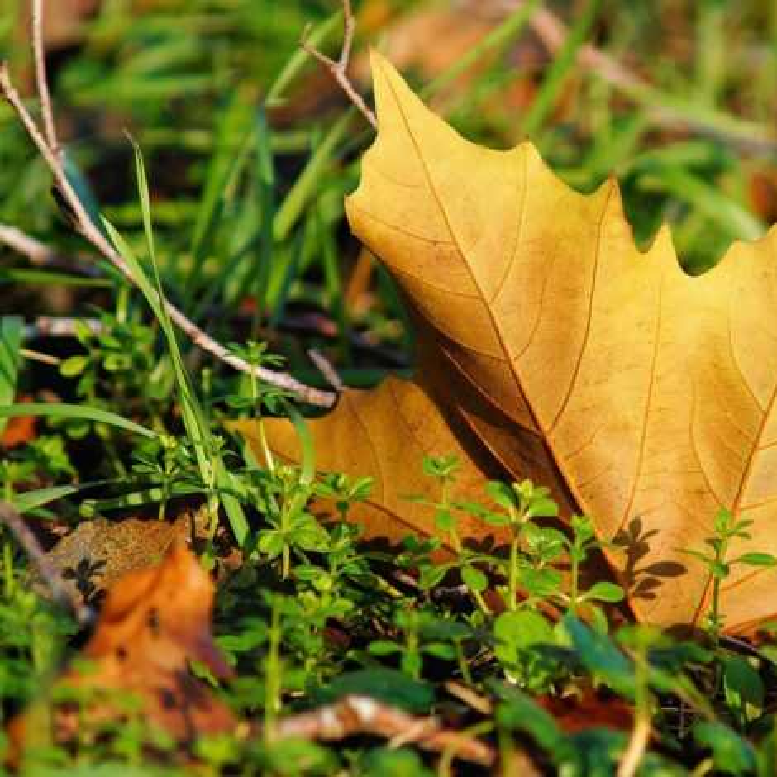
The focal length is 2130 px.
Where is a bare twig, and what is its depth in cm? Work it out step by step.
Pixel: (381, 726)
Endpoints: (278, 721), (493, 749)
Size in pixels = sqrt((493 - 278)^2 + (749 - 721)^2) = 217 px
Real size ≈ 3.8 cm
Depth = focal length * real size / size in pixels = 2130 * 3.8 / 217 = 37.3 cm
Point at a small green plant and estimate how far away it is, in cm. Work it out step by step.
Pixel: (724, 562)
Endpoints: (710, 633), (733, 514)
Size in pixels = sqrt((733 - 710)^2 + (633 - 514)^2) = 121 px
Real size ≈ 2.3 cm
Depth = focal length * real size / size in pixels = 2130 * 2.3 / 121 = 40.5 cm
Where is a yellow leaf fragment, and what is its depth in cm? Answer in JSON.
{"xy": [652, 372], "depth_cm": 42.3}
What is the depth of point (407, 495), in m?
0.43
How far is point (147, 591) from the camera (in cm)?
37.6
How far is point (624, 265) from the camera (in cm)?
41.8
